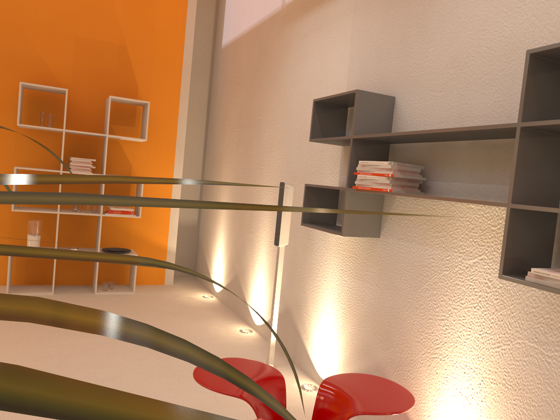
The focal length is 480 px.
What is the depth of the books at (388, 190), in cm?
244.0
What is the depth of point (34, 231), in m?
4.712
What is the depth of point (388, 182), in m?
2.433
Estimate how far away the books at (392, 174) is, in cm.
243.9
